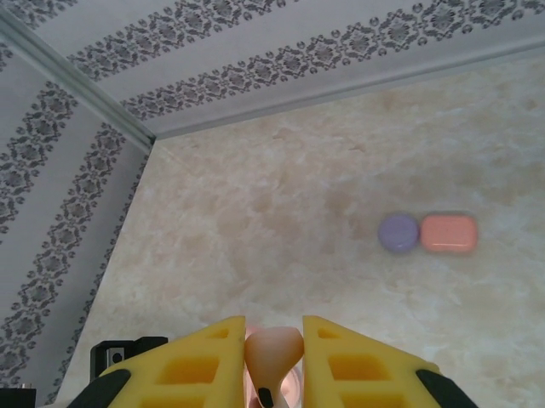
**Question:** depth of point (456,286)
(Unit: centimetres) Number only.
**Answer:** 37.7

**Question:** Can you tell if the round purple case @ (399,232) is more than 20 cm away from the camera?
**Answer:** Yep.

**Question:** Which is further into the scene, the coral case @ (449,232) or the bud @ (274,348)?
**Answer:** coral case

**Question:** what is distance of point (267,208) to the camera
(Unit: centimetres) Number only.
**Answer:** 55.7

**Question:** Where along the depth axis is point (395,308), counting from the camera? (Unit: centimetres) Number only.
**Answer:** 39.7

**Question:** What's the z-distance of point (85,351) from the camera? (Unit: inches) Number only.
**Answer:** 23.9

